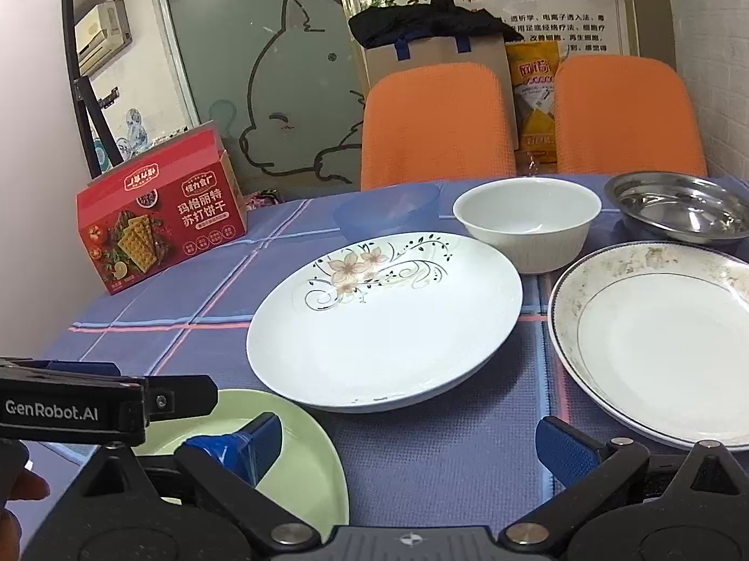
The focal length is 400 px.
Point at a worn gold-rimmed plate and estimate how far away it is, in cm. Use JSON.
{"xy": [684, 340], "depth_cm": 20.1}
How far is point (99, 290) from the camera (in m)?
0.602
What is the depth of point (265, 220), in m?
0.521
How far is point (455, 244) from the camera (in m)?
0.297
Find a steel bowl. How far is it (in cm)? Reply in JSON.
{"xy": [660, 205], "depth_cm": 30.3}
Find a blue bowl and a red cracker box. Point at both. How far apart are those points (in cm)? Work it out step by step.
Blue bowl: pixel (355, 212), depth ≈ 37.5 cm
Red cracker box: pixel (172, 202), depth ≈ 43.0 cm
Gap across the image ≈ 25.4 cm
Depth gap = 43.0 − 37.5 = 5.5 cm
Straight-line distance = √(gap across the image² + depth gap²) = √(25.4² + 5.5²) = 26.0 cm
